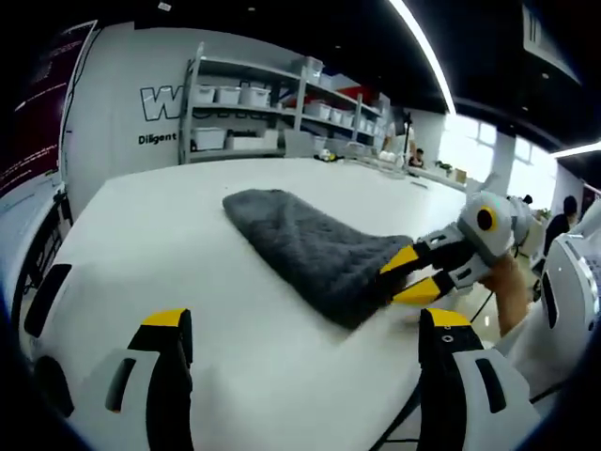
1. Depth estimate for pixel [149, 172], please. Measure in inches. Number only.
29.5
2. In this picture, how far from the camera is pixel [452, 108] in inches? Number only.
138.3
3. Camera distance of pixel [326, 372] in inches? Number only.
5.2
4. Would you say pixel [301, 211] is behind pixel [400, 376], depth-wise, from the camera's view? (yes/no)
Yes.
5. I want to know how far pixel [386, 162] is from the camera. Measure in inches. Number only.
48.0
6. So how far away from us is pixel [367, 100] in this picture in inches? Number only.
174.9
7. Estimate how far pixel [386, 162] lies from pixel [149, 172] in the physical scene. Measure in inches. Number only.
55.7
8. What's the straight distance from pixel [301, 211] over to pixel [367, 100] in inches? Number only.
218.5
